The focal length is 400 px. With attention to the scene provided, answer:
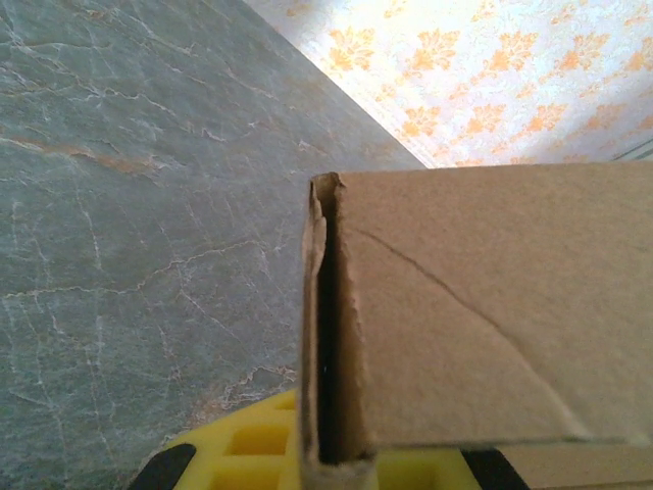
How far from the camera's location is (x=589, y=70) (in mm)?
491

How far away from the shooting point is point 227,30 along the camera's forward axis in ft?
0.958

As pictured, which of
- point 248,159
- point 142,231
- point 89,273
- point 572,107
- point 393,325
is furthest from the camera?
point 572,107

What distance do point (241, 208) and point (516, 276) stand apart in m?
0.158

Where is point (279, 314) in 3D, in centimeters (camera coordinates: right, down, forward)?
(-1.9, 3.2, 18.4)

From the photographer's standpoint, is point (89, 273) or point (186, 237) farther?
point (186, 237)

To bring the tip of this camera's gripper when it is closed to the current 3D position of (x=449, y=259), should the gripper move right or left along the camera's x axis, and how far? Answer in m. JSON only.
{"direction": "right", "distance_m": 0.019}

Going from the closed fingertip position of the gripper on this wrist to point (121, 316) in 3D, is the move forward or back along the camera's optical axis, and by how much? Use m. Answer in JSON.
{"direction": "forward", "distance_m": 0.033}

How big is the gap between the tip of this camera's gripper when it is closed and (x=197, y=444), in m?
0.037

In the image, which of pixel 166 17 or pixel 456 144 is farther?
pixel 456 144

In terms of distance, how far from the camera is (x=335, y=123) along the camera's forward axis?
0.370 m

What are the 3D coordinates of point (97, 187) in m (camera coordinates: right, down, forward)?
(-0.081, -0.021, 0.143)

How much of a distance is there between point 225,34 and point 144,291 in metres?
0.225

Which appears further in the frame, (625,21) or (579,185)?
(625,21)

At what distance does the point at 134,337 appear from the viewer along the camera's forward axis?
0.415 feet

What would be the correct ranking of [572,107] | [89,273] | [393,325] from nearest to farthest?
1. [393,325]
2. [89,273]
3. [572,107]

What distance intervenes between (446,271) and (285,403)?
0.135ft

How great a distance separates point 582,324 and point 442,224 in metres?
0.025

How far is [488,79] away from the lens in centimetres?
47.2

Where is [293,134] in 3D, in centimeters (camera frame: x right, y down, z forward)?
(-2.0, -8.1, 29.0)

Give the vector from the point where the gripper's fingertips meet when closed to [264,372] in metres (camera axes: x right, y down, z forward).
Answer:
(-0.024, 0.016, 0.067)

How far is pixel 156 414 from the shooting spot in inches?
4.72

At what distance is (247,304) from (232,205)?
0.053m

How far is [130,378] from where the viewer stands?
11.9cm

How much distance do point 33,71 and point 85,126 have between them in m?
0.025

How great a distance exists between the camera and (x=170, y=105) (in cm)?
19.9

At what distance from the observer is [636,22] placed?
17.57 inches
